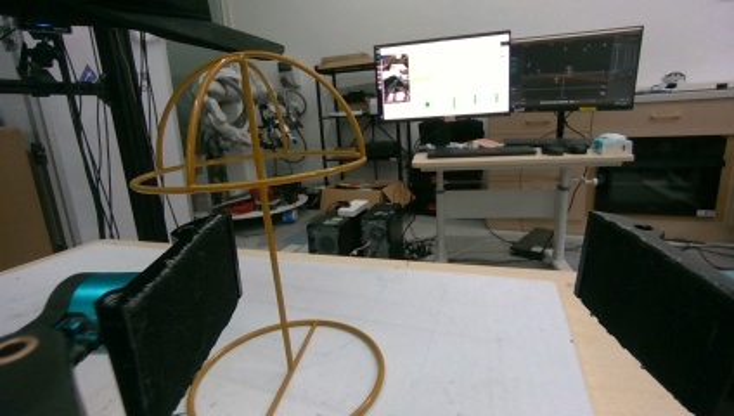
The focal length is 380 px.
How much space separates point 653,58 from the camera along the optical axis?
2447 millimetres

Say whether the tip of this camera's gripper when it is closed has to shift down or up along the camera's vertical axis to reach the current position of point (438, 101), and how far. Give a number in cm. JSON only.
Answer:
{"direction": "up", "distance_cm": 49.7}

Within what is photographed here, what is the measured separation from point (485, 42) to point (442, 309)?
1.544m

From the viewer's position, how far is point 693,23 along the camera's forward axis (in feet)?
7.669

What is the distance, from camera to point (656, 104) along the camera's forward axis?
6.730 feet

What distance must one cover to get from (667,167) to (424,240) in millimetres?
1439

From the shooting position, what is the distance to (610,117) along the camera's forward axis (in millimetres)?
2152

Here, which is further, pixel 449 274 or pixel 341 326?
pixel 449 274

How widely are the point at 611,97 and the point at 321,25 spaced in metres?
2.504

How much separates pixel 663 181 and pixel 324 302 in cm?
247.7

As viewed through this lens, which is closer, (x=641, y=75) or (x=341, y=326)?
(x=341, y=326)

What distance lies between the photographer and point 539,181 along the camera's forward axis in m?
2.357

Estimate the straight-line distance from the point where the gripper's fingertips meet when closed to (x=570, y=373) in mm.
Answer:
270

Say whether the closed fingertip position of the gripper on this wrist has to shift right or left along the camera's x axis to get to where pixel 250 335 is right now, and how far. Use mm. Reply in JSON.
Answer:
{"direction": "left", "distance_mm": 126}

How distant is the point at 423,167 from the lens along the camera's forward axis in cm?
146.0

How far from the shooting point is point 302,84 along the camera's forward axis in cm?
353.6

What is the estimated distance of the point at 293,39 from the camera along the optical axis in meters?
3.405

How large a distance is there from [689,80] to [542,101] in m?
1.517

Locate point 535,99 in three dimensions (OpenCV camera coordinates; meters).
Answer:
(0.762, -0.484, 1.689)

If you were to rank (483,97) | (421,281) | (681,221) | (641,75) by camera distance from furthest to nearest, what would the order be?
(641,75)
(681,221)
(483,97)
(421,281)

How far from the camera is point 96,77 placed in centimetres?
178.9

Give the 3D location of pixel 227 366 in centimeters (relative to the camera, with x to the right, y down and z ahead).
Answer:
(-12.5, 14.3, 33.6)

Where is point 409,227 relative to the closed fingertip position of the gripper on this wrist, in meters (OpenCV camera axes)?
(0.303, 0.145, 2.643)

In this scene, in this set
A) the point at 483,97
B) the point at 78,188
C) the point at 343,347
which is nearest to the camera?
the point at 343,347

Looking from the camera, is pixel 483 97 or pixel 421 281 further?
pixel 483 97

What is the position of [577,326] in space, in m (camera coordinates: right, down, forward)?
(0.203, 0.115, 0.360)

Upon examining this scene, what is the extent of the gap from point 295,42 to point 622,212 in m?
2.915
